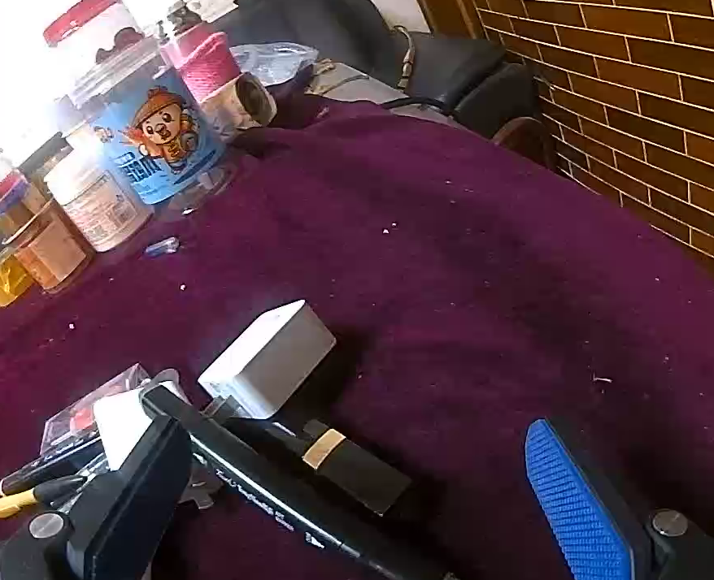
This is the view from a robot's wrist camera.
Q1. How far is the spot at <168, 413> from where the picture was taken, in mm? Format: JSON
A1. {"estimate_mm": 187}

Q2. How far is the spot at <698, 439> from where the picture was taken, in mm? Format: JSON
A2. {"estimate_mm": 123}

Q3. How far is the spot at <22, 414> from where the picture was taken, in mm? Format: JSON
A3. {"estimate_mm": 326}

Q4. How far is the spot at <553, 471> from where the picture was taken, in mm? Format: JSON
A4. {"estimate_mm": 98}

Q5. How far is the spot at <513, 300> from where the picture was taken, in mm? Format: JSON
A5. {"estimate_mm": 202}

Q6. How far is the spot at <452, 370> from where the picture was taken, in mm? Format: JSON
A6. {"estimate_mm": 195}

